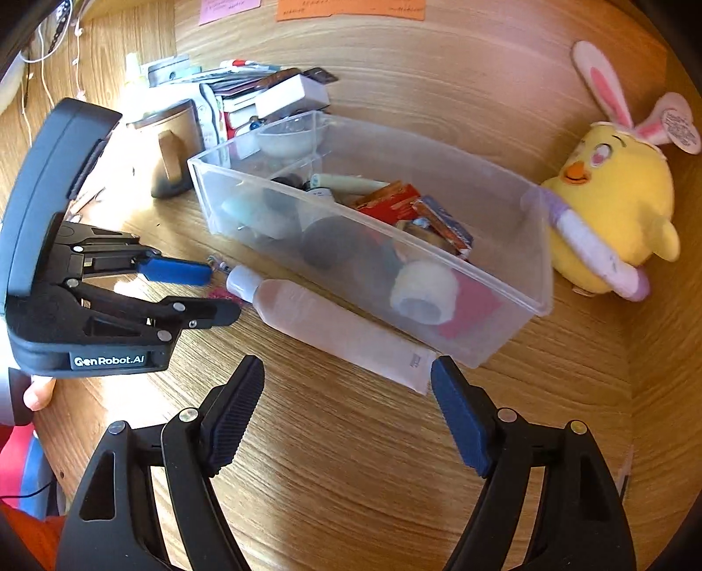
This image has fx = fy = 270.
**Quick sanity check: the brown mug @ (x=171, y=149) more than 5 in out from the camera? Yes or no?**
Yes.

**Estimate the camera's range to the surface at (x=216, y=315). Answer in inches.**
Close to 6.1 in.

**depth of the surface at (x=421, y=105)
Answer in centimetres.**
The camera is 27.1 cm from the surface at (x=421, y=105).

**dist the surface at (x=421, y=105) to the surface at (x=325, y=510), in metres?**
Somewhere around 0.395 m.

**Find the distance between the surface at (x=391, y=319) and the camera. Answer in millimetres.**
That's 173 mm.

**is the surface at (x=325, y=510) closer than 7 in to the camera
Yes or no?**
Yes.

